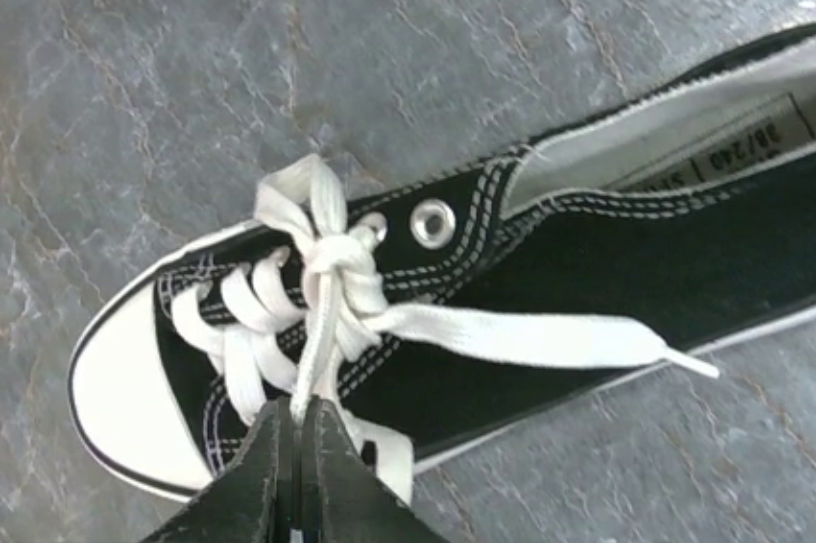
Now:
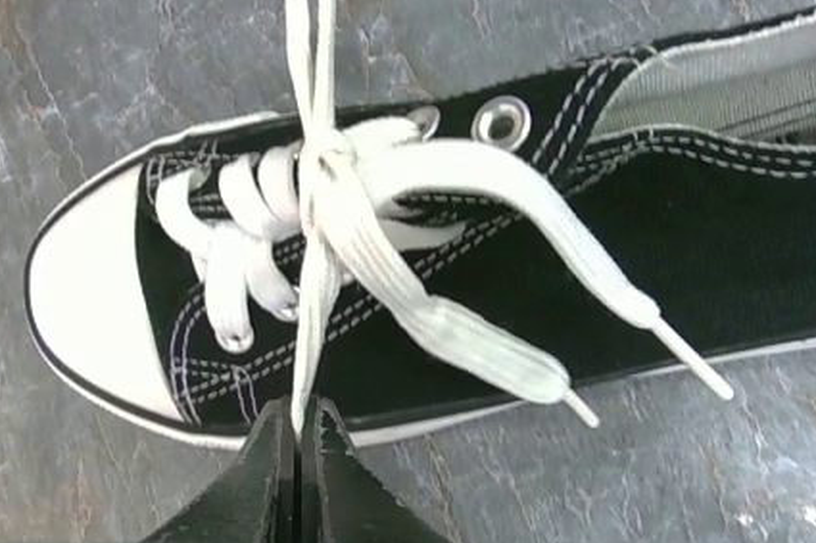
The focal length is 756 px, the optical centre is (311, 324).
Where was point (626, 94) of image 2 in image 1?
[522, 179]
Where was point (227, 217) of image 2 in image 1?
[233, 321]
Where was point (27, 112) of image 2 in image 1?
[44, 255]
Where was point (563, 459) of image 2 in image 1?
[555, 465]
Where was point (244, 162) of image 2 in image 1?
[239, 272]
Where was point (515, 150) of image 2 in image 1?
[447, 241]
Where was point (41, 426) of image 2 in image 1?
[107, 525]
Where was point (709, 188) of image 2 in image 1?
[608, 234]
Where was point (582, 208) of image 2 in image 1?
[513, 266]
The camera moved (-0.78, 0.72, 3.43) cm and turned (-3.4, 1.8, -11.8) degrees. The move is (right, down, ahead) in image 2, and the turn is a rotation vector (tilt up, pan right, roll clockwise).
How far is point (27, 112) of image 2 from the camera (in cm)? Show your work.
Match in image 1: (44, 255)
Lens distortion: small
Without the rotation = (44, 255) rotated by (3.4, -1.8, 11.8) degrees = (39, 152)
Shift in y = 152 - 112 = 40 px
Pixels from centre = 152 - 324 = -172 px
Depth = (focal length · move down - pixels from centre · move ahead) / shift = (756 · 0.72 - (-172) · 3.43) / 40 = (544.32 - (-589.96)) / 40 = 1134.28 / 40 = 28.4 cm
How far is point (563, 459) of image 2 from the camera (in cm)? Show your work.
Match in image 1: (555, 465)
Lens distortion: small
Without the rotation = (555, 465) rotated by (3.4, -1.8, 11.8) degrees = (498, 462)
Shift in x = 498 - 563 = -65 px
Pixels from centre = 498 - 311 = 187 px
Depth = (focal length · move right - pixels from centre · move ahead) / shift = (756 · (-0.78) - 187 · 3.43) / (-65) = (-589.68 - 641.41) / (-65) = -1231.09 / (-65) = 18.9 cm
